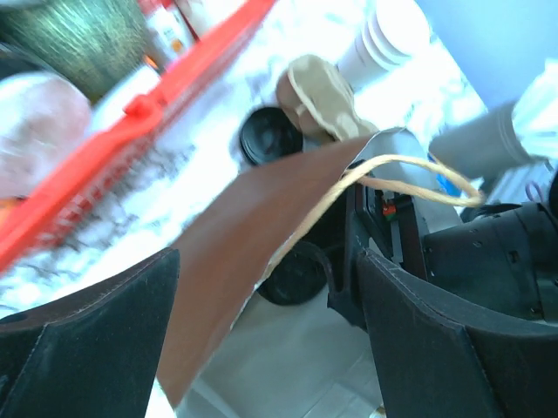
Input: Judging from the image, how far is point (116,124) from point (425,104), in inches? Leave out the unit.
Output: 23.8
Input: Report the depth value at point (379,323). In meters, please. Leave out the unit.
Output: 0.118
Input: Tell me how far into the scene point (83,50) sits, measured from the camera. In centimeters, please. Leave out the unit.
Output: 28.1
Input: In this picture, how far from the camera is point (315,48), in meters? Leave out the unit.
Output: 0.566
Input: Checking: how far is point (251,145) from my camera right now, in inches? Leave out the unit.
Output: 18.5
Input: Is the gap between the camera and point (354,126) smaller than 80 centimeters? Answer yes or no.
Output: yes
